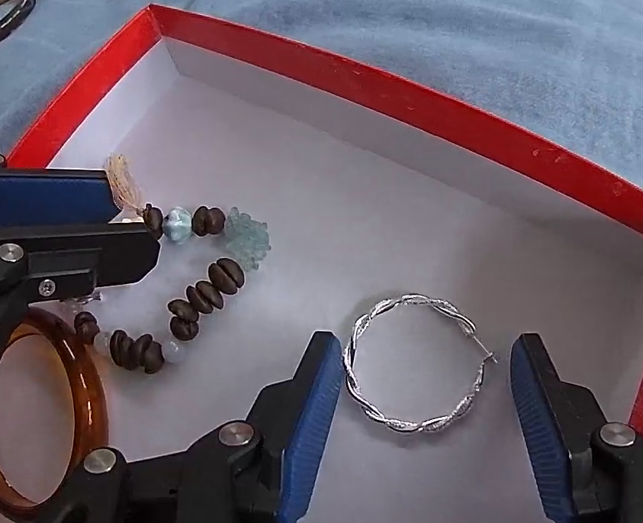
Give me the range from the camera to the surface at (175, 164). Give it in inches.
6.5 in, roughly.
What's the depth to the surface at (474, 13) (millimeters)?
Maybe 179 mm.
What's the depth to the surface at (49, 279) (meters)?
0.103 m.
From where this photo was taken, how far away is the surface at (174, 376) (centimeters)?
It's about 13.8 cm away.
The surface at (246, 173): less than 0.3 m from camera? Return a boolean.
true
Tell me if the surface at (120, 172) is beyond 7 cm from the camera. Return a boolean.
true
